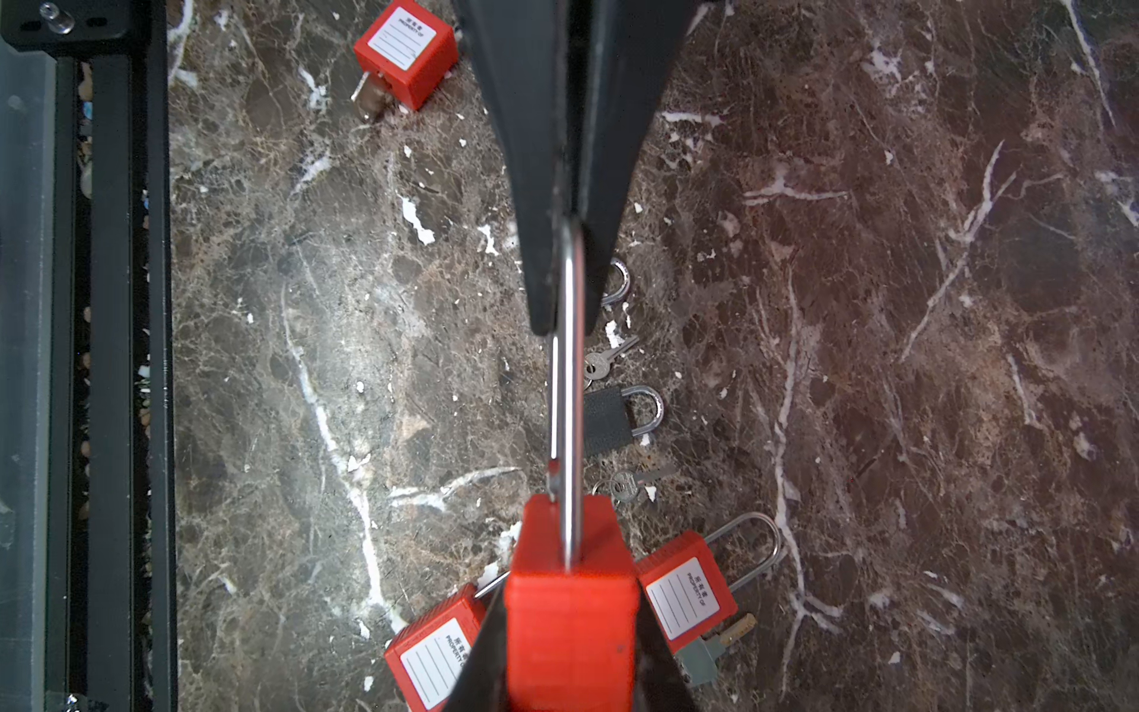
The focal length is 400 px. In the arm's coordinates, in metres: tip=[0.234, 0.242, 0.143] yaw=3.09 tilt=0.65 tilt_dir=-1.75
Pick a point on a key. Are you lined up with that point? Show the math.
Key: at (697, 658)
Where the gripper would land if lowered vertically: (560, 596)
Offset right in the image ≈ 0.087 m
Offset up in the image ≈ -0.076 m
Image right, in the arm's axes = (cos(yaw), sin(yaw)) = (cos(3.09), sin(3.09)) = (-0.999, 0.052)
Image up, in the arm's axes = (-sin(yaw), cos(yaw)) = (-0.052, -0.999)
Move = offset right × image right + offset up × image up = 0.087 × (-0.999, 0.052) + (-0.076) × (-0.052, -0.999) = (-0.083, 0.080) m
Goal = tip + move = (0.234, 0.242) + (-0.083, 0.080) = (0.151, 0.322) m
Distance to move = √((-0.083)² + 0.080²) = 0.115 m
Lined up (within 0.02 m)? 0.115 ≥ 0.02, so no
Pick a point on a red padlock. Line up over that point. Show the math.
Red padlock: at (678, 572)
Where the gripper would land if lowered vertically: (560, 596)
Offset right in the image ≈ 0.072 m
Offset up in the image ≈ -0.028 m, after correcting for the viewing angle (in raw pixels, the point is above the landing spot)
Image right, in the arm's axes = (cos(yaw), sin(yaw)) = (cos(3.09), sin(3.09)) = (-0.999, 0.052)
Image up, in the arm's axes = (-sin(yaw), cos(yaw)) = (-0.052, -0.999)
Move = offset right × image right + offset up × image up = 0.072 × (-0.999, 0.052) + (-0.028) × (-0.052, -0.999) = (-0.070, 0.032) m
Goal = tip + move = (0.234, 0.242) + (-0.070, 0.032) = (0.164, 0.274) m
Distance to move = √((-0.070)² + 0.032²) = 0.077 m
Already lined up (within 0.02 m)? 0.077 ≥ 0.02, so no
